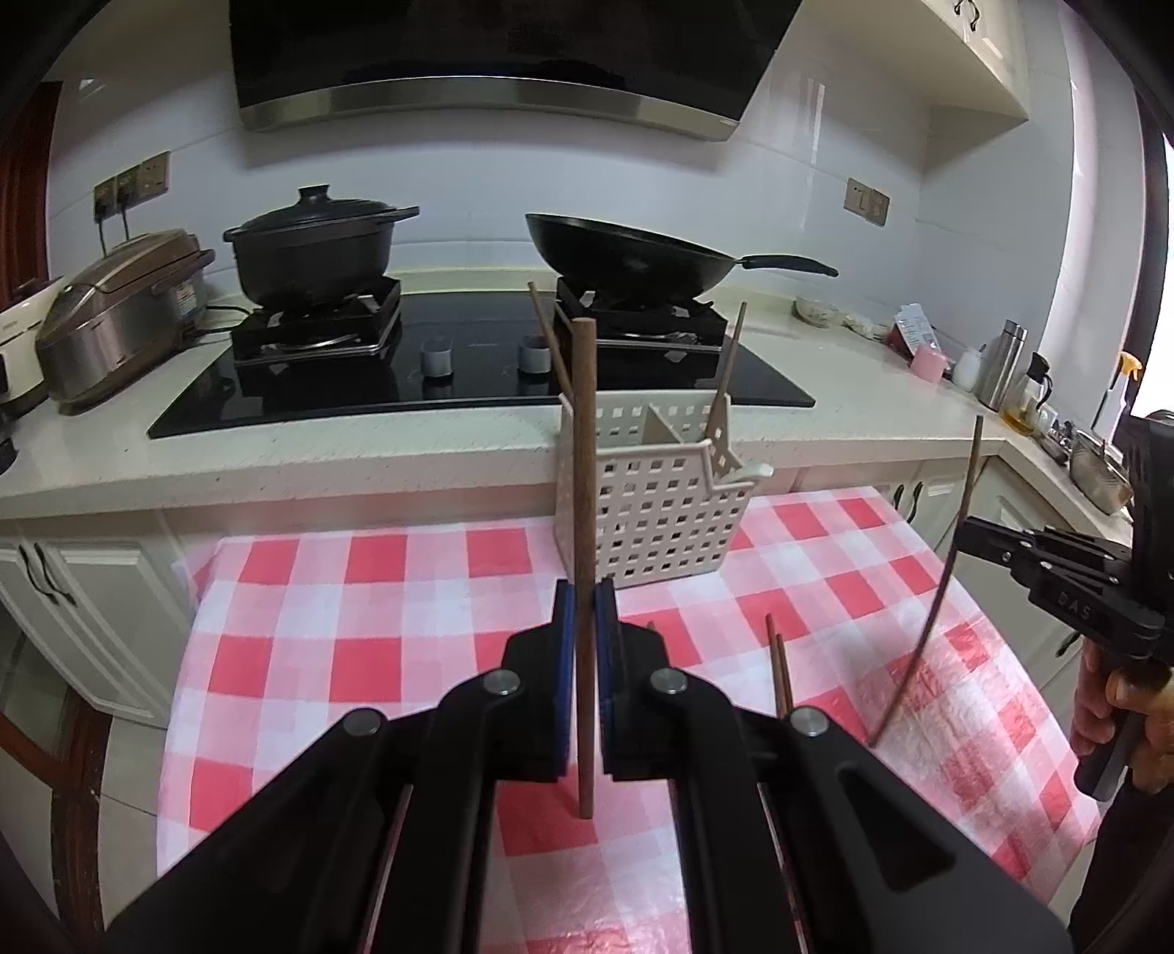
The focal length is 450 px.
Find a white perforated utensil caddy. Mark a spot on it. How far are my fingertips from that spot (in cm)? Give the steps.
Where the fingertips would meet: pixel (584, 601), depth ≈ 13.1 cm
White perforated utensil caddy: pixel (674, 492), depth ≈ 32.2 cm
Ahead = object depth - fingertip depth = 32.2 - 13.1 = 19.1 cm
Right of the fingertips ≈ 6.4 cm
Down from the fingertips ≈ -2.8 cm
Distance = √(ahead² + right² + down²) = √(19.1² + 6.4² + (-2.8)²) = 20.3 cm
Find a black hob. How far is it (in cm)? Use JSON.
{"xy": [486, 326], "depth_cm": 59.5}
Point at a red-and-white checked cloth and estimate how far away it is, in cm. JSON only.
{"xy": [312, 627], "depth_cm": 30.4}
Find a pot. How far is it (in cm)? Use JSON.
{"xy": [320, 249], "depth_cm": 40.3}
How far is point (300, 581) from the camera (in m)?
0.337
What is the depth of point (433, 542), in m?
0.399
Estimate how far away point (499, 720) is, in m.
0.070
